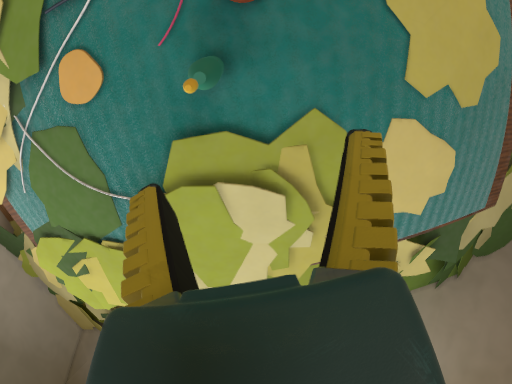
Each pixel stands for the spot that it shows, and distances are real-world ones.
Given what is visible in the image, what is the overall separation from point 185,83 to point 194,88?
16 millimetres

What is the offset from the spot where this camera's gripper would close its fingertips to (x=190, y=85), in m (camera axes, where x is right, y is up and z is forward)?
(-0.094, 0.148, 0.195)

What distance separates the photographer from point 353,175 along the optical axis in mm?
91

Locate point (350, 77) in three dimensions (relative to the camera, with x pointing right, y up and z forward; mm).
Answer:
(233, 282, 542)

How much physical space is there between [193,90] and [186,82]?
0.054 feet

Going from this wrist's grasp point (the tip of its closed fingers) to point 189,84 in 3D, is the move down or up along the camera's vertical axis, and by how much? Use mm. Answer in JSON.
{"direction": "up", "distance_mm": 149}

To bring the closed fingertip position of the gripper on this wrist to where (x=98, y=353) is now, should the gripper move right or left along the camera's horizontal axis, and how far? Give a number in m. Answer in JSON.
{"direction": "left", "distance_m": 0.037}

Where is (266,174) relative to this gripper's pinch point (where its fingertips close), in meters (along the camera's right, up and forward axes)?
(0.030, 0.039, 0.531)

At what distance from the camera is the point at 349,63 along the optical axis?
52.2cm

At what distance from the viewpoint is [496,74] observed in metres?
0.481

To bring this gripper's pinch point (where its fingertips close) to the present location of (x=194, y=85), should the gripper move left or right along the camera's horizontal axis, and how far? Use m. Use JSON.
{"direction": "left", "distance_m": 0.090}

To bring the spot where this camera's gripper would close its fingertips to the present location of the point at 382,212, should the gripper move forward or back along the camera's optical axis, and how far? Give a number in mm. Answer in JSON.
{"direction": "back", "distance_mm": 69}

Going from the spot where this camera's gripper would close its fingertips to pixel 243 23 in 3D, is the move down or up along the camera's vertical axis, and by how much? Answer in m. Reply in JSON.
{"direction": "up", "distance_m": 0.368}

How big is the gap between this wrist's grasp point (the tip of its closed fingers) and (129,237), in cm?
7.4

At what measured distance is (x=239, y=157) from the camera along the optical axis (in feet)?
2.122

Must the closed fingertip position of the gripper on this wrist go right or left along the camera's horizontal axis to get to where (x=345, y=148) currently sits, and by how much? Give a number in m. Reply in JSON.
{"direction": "right", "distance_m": 0.044}

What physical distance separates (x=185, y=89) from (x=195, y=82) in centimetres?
1.9

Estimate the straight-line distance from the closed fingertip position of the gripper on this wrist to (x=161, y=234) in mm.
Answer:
62

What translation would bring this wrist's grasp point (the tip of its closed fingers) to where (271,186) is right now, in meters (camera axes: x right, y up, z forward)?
(0.044, 0.007, 0.552)

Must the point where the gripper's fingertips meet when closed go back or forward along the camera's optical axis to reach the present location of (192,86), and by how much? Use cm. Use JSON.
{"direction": "forward", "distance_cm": 19.8}
